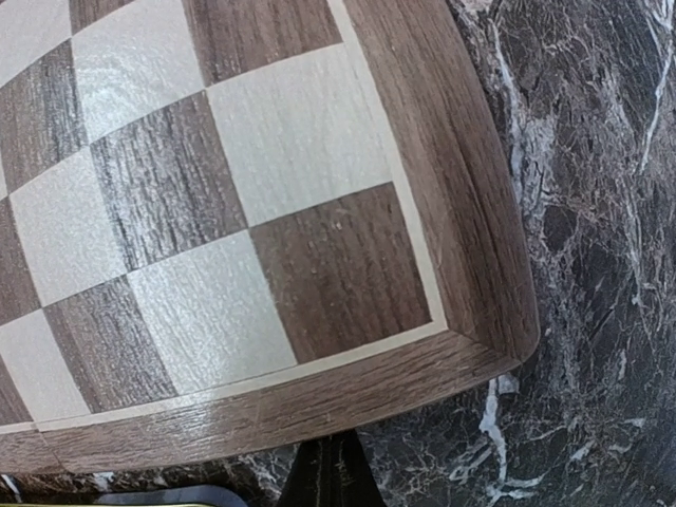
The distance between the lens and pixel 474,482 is 5 inches.
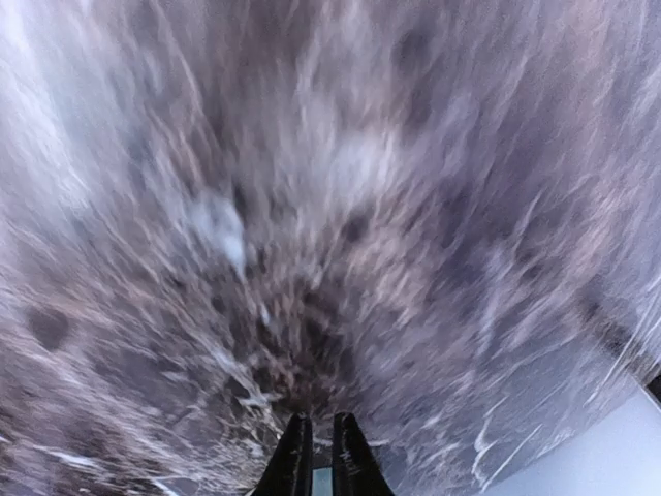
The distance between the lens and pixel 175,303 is 3 inches.
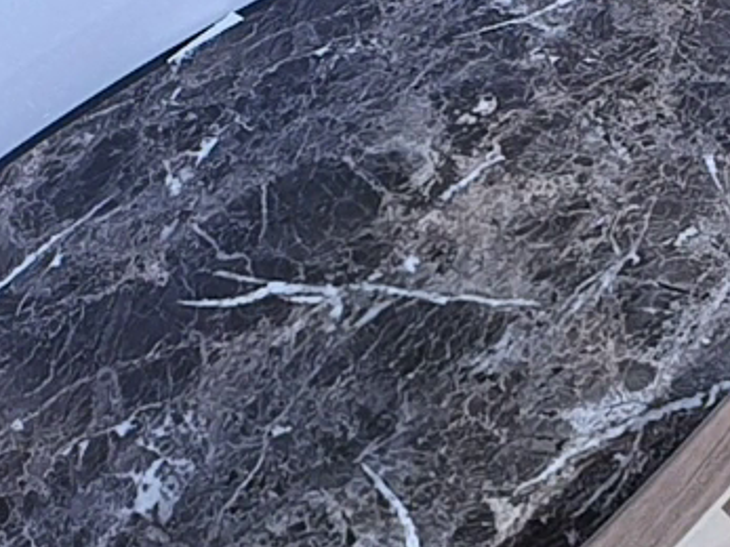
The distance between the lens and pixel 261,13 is 18 inches.
